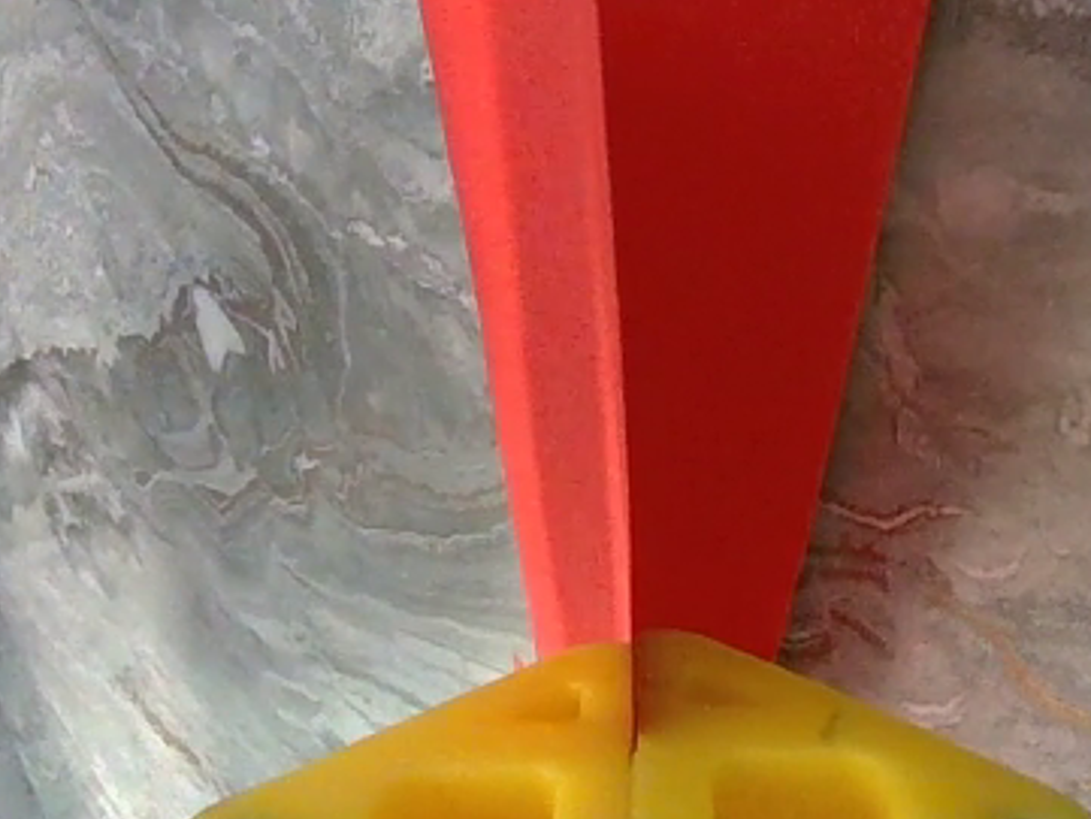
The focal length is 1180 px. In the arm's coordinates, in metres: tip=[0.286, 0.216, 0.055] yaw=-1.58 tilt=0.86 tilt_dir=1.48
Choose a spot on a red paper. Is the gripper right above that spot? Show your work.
Red paper: pixel (672, 92)
Spot straight below the gripper: (929, 510)
Offset right in the image ≈ -0.025 m
Offset up in the image ≈ 0.040 m
Image right, in the arm's axes = (cos(yaw), sin(yaw)) = (cos(-1.58), sin(-1.58)) = (-0.009, -1.000)
Image up, in the arm's axes = (-sin(yaw), cos(yaw)) = (1.000, -0.009)
Move = offset right × image right + offset up × image up = -0.025 × (-0.009, -1.000) + 0.040 × (1.000, -0.009) = (0.040, 0.025) m
Target = tip + move = (0.286, 0.216) + (0.040, 0.025) = (0.326, 0.241) m
Length of the move = √(0.040² + 0.025²) = 0.047 m
Lined up (within 0.02 m)? 0.047 ≥ 0.02, so no
